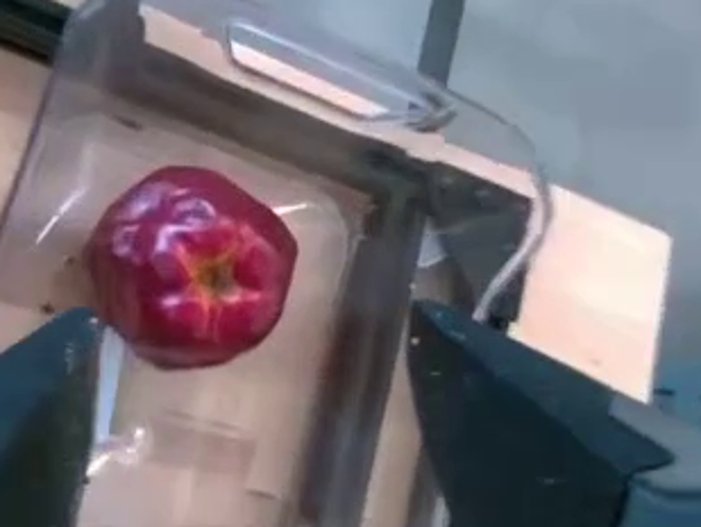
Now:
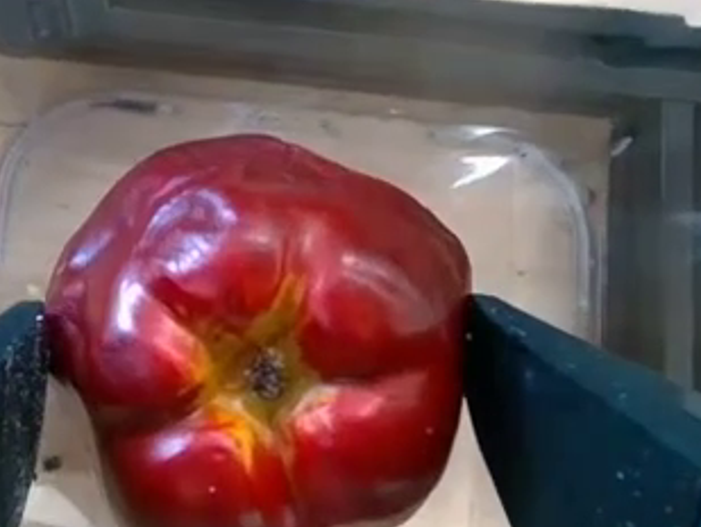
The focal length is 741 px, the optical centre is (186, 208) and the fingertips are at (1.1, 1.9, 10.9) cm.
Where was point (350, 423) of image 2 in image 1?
[246, 303]
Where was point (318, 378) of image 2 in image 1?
[236, 284]
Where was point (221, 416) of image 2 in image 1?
[196, 292]
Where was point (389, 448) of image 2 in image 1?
[258, 316]
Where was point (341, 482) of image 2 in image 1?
[238, 325]
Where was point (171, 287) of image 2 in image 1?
[186, 237]
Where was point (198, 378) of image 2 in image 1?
[191, 275]
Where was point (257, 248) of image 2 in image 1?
[225, 229]
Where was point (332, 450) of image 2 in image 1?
[237, 313]
